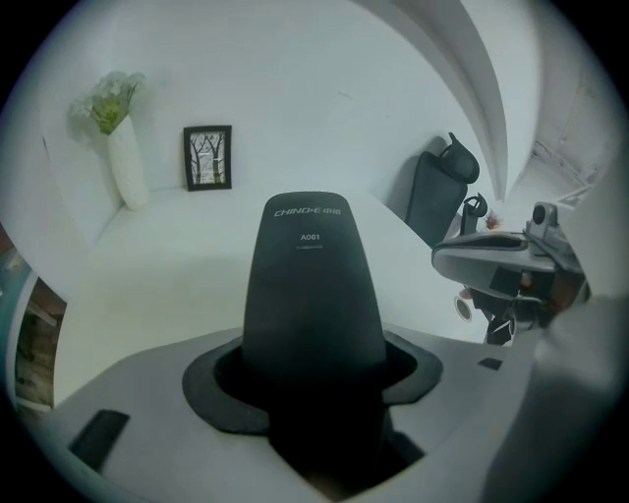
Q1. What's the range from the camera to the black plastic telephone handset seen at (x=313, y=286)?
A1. About 3.1 in

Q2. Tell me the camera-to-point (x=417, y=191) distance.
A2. About 20.8 in

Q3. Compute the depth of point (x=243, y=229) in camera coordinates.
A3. About 9.7 in

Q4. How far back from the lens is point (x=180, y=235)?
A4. About 7.9 in

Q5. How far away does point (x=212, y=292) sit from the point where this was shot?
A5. About 6.3 in

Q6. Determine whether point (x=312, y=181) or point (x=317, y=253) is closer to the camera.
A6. Point (x=317, y=253)

